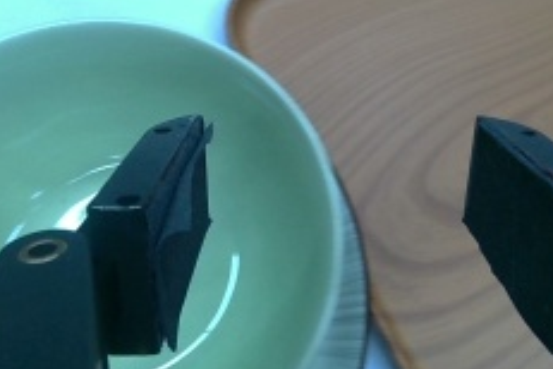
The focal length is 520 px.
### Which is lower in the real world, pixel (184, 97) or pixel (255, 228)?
pixel (255, 228)

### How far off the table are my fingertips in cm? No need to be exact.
9

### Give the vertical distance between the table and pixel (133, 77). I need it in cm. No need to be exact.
5

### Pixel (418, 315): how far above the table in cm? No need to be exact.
0

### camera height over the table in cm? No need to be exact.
20

